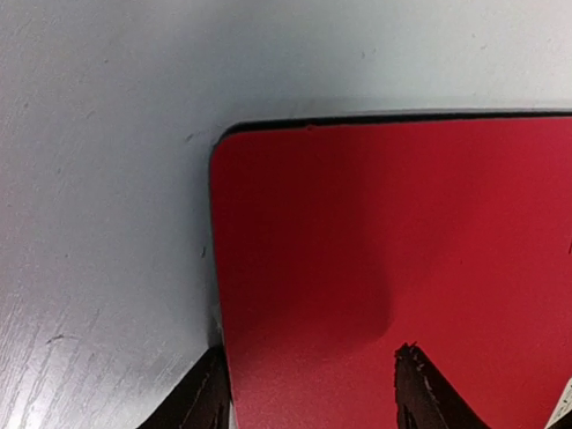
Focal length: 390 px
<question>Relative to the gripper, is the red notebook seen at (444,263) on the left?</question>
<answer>nope</answer>
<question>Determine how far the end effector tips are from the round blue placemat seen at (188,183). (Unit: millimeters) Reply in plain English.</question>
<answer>I don't see a round blue placemat.</answer>
